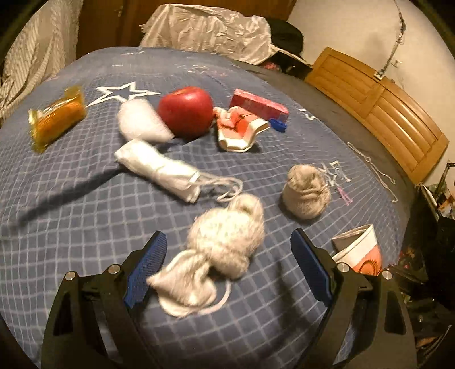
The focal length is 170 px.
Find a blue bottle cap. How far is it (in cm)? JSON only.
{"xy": [277, 125], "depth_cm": 32.9}
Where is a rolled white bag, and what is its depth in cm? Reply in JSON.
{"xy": [159, 170], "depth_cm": 13.6}
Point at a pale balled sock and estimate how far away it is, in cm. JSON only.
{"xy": [224, 243], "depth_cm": 9.4}
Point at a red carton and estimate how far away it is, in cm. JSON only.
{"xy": [258, 106], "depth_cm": 33.7}
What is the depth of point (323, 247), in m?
0.152
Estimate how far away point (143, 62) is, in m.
0.435
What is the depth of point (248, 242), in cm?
9.9
